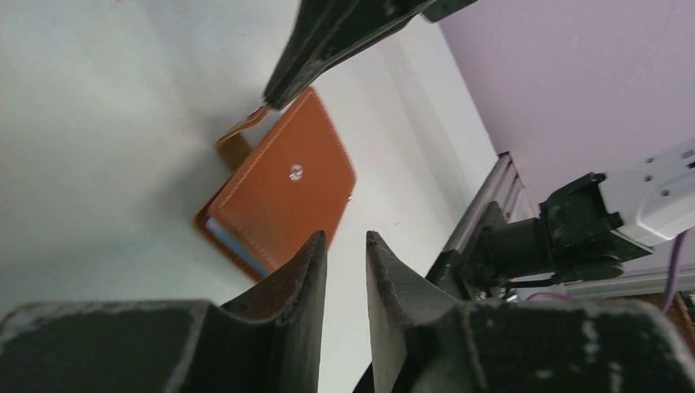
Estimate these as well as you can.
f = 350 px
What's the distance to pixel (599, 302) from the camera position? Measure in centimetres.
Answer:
Close to 3.4 cm.
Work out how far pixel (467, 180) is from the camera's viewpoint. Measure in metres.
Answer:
It's 0.463 m away.
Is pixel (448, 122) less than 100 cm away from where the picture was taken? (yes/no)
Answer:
yes
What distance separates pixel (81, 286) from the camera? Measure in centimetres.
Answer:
Somewhere near 12.8 cm.
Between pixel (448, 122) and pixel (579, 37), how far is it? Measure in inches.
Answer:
Just about 11.2 in.
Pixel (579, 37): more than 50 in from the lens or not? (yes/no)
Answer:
no
